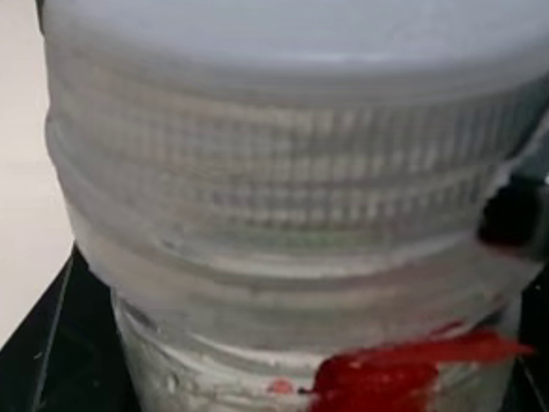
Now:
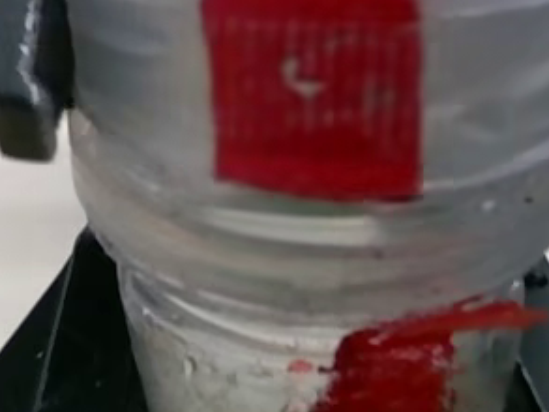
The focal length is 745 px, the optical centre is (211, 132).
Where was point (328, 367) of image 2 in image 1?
moved
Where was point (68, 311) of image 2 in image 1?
on the gripper
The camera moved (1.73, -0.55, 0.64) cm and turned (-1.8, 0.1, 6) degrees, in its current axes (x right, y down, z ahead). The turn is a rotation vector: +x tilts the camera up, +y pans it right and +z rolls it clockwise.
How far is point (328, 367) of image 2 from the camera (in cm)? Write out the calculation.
Match in image 1: it moved, so can't triangulate
Depth by eye ≈ 5.3 cm
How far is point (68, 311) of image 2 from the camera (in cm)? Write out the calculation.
Match in image 1: it moves with the camera, so can't triangulate
Depth by eye ≈ 6.7 cm
